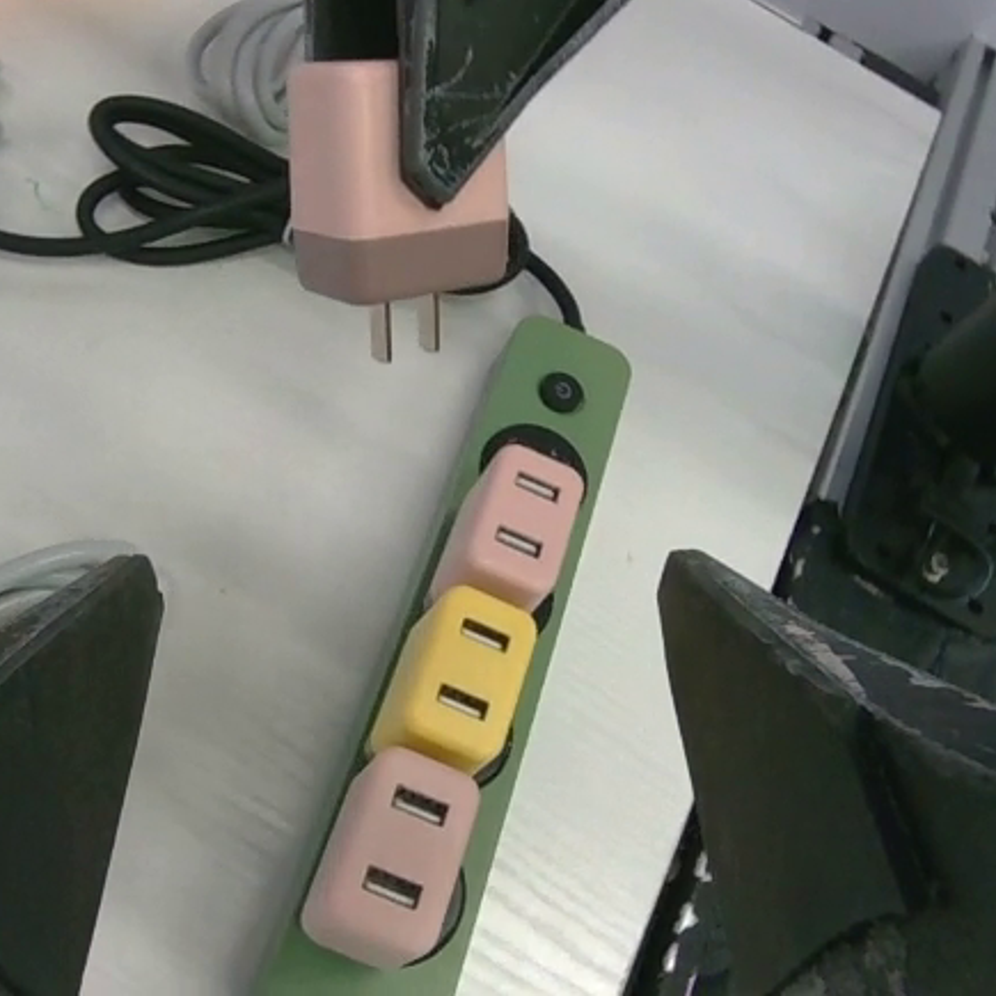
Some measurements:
width of the yellow plug at <449, 704>: 2.9 centimeters
longest extent of the yellow plug at <449, 704>: 4.1 centimeters
